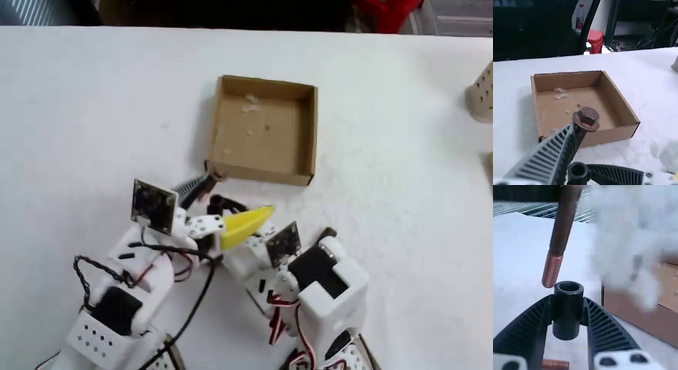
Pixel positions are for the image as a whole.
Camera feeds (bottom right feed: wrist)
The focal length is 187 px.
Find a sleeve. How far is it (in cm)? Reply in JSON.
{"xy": [567, 315], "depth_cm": 12.3}
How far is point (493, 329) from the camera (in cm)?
21.1
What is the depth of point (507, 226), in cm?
57.4
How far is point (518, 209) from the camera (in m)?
0.912
